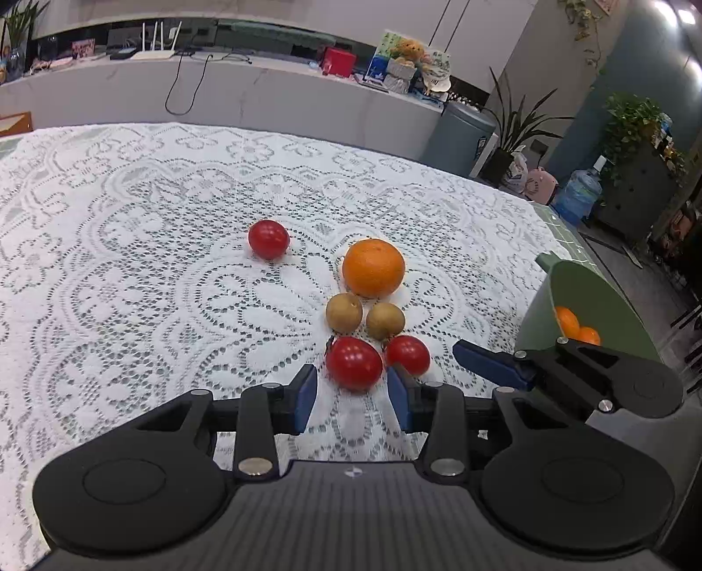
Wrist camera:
Question: what is distance of the green bowl at (592, 294) to the camera
Answer: About 27cm.

Question: The point at (596, 244) and the point at (468, 145): which one is nearer to the camera?
Answer: The point at (468, 145).

Question: If I'm looking through this camera, how far away is the grey bin at (461, 132)?
Answer: About 128cm.

Question: Given 400cm, is the point at (576, 174) nearer the camera than that?
Answer: Yes.

Question: Relative to the camera, is the point at (250, 339) farther off than the point at (301, 129)?
Answer: No.

Question: Between the point at (492, 290) and the point at (373, 388), which is further from where the shot was taken?
Answer: The point at (492, 290).

Question: Say how far the green bowl at (592, 294) is from the grey bin at (461, 132).
Answer: About 126cm.

